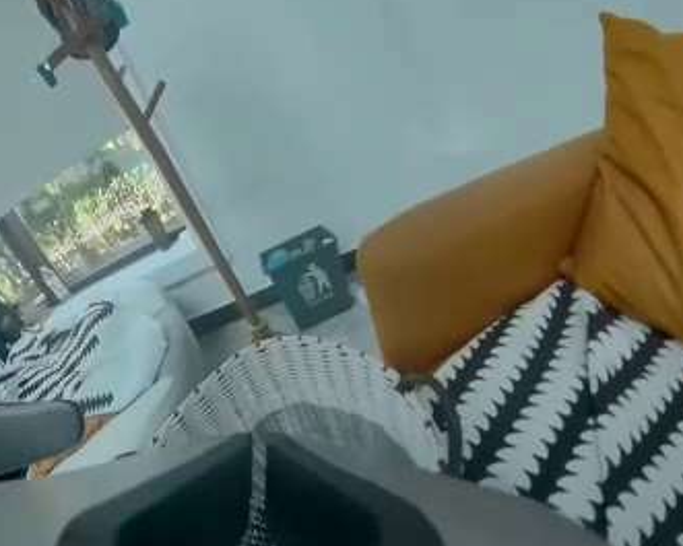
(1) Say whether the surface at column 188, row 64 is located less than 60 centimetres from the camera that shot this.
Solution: no
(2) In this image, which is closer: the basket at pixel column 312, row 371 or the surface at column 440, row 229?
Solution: Looks like the surface at column 440, row 229.
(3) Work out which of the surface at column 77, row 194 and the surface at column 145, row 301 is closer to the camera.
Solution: I'd say the surface at column 145, row 301.
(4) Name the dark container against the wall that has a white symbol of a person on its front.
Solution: a trash bin
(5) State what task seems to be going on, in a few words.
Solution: Possibly handling a white woven basket
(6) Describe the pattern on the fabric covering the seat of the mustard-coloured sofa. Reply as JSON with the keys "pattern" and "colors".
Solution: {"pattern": "jagged, zigzag-edged stripes", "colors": ["black", "white"]}
